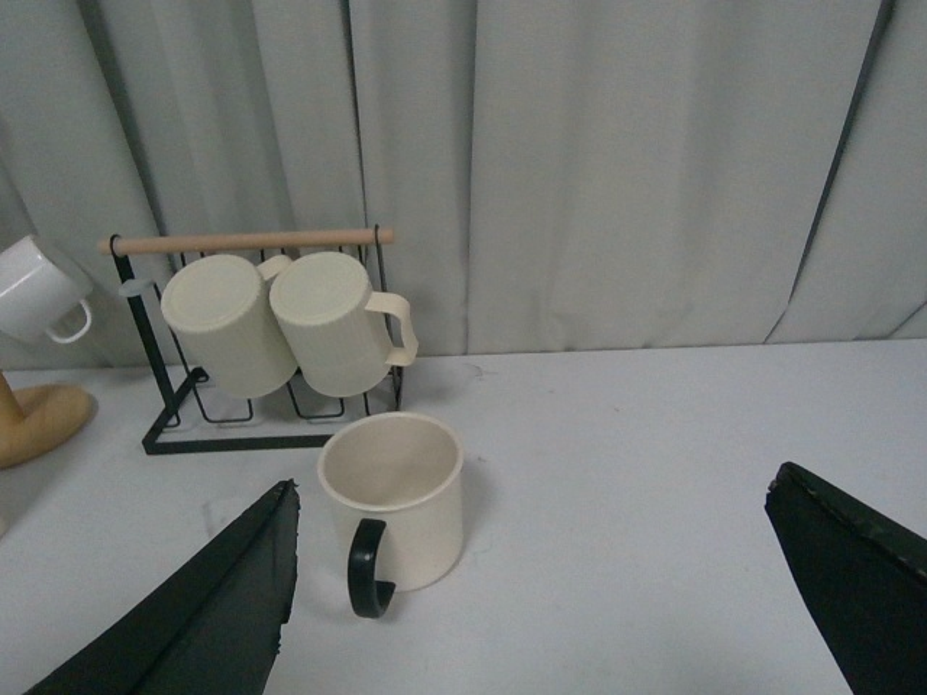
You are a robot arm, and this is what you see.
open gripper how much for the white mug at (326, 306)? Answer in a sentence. I'd estimate 0.087m.
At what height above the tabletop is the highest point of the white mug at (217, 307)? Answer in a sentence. It reaches 0.171m.
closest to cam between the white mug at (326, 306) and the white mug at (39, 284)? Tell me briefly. The white mug at (326, 306).
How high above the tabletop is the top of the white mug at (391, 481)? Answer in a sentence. It reaches 0.086m.
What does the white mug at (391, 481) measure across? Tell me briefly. Around 0.080m across.
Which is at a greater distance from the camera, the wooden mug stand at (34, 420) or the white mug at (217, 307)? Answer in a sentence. The more distant is the wooden mug stand.
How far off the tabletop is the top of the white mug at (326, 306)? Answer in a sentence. Its top is 0.169m up.
